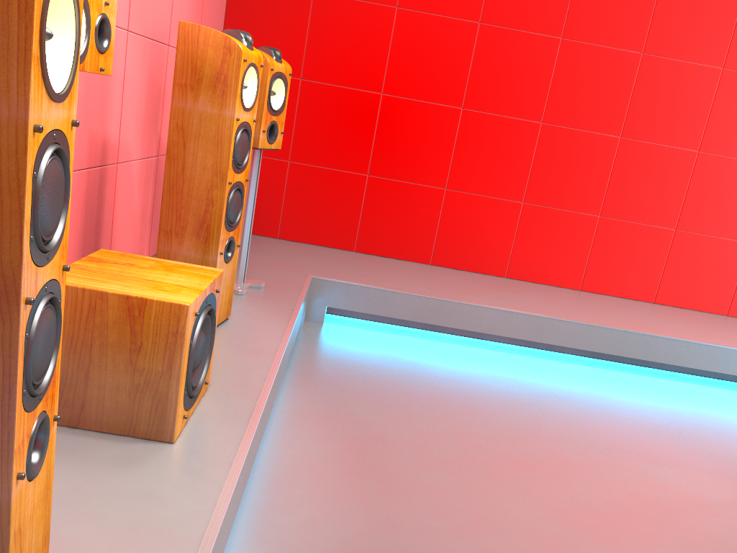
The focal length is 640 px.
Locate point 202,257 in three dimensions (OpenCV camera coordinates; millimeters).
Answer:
(-582, -67, 2239)

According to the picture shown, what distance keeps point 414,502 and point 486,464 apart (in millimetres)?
413

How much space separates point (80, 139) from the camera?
2.15m

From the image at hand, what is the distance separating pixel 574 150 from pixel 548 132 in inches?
8.0

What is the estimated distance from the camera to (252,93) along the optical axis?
2.25 meters

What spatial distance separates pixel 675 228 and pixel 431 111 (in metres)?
1.74

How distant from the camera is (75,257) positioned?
2279 millimetres

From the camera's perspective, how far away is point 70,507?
4.17ft

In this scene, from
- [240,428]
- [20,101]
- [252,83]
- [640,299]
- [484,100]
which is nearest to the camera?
[20,101]

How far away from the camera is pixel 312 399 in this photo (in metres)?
2.50

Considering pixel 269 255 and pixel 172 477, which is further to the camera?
pixel 269 255

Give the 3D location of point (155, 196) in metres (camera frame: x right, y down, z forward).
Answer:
(-1.02, -0.38, 3.06)

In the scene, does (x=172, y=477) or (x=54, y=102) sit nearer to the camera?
(x=54, y=102)

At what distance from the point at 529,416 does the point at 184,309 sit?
5.70ft

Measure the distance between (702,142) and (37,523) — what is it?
4117mm

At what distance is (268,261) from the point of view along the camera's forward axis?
138 inches

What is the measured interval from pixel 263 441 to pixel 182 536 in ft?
2.91

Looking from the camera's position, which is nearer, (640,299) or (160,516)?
(160,516)

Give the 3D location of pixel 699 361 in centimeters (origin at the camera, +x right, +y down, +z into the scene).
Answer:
(179, 46, 345)

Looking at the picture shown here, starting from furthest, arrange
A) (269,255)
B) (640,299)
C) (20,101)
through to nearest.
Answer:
(640,299), (269,255), (20,101)

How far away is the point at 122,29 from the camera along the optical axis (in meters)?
2.35

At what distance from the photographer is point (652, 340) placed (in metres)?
3.42

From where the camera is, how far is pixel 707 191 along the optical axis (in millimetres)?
4031
